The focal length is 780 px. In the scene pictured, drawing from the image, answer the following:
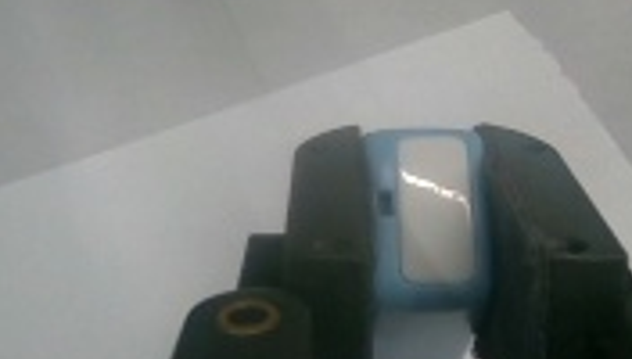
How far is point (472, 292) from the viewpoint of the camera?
3.44 inches

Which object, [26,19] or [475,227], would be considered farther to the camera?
[26,19]

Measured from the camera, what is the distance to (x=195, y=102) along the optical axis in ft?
0.517

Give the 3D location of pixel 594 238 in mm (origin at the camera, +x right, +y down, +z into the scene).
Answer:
(27, 6, 76)

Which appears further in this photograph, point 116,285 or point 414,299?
point 116,285

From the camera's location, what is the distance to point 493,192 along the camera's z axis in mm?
87

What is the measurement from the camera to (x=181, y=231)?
0.474ft

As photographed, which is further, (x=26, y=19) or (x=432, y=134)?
(x=26, y=19)

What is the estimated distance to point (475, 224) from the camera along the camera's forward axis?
89 mm

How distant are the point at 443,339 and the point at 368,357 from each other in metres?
0.019

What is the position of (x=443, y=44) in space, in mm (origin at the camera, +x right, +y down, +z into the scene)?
(27, -29, 163)

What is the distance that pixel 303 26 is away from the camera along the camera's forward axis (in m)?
0.166

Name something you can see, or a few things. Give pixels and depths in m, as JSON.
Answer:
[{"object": "sheet", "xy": [41, 296], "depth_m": 0.140}]

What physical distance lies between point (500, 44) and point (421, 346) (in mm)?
88

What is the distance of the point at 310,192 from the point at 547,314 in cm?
2.9

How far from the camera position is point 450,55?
0.531 ft

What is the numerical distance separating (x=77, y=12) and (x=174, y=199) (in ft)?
0.166

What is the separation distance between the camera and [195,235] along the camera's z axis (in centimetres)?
14.4
